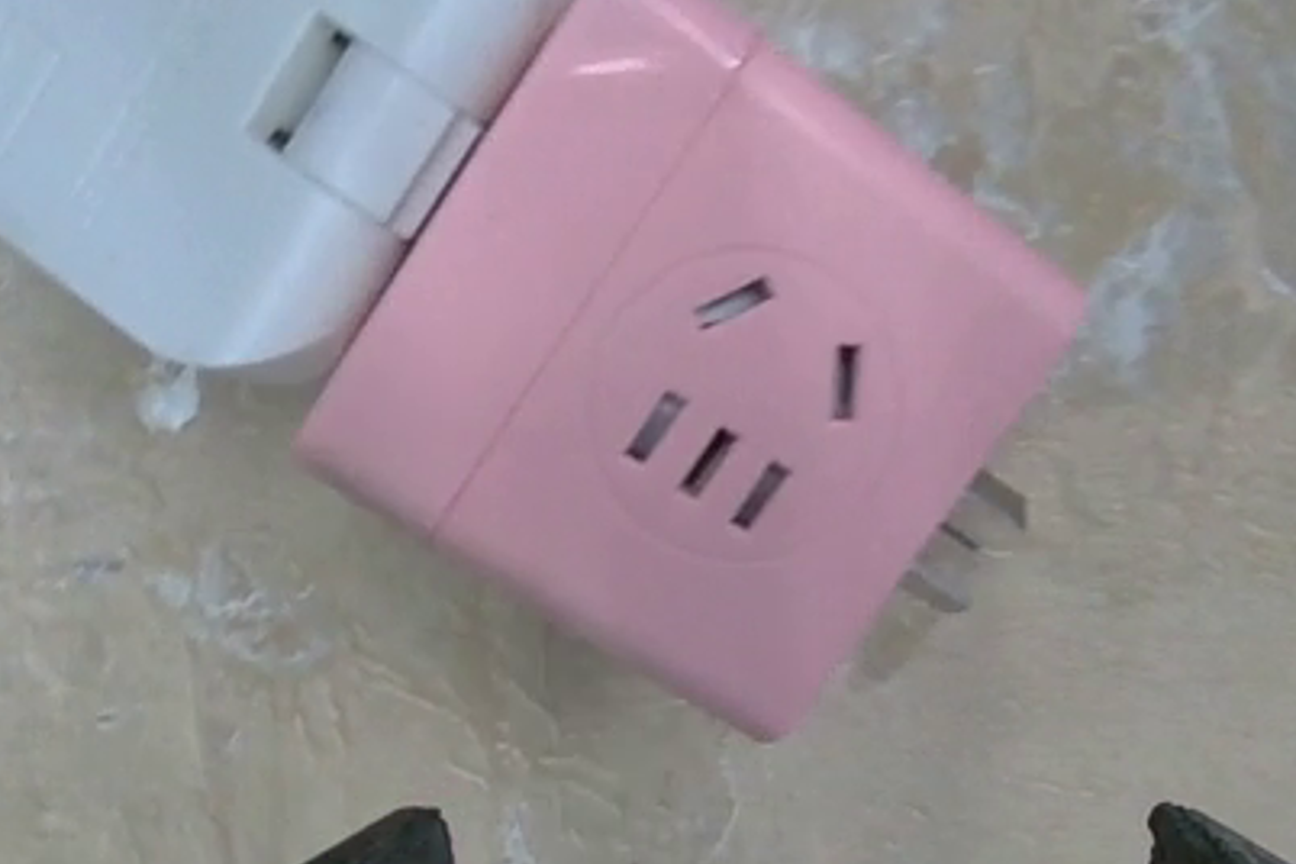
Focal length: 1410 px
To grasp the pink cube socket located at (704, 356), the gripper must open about 0.058 meters.
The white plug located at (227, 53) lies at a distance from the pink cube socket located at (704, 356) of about 0.061 meters.
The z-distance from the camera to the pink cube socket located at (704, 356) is 0.136 meters.
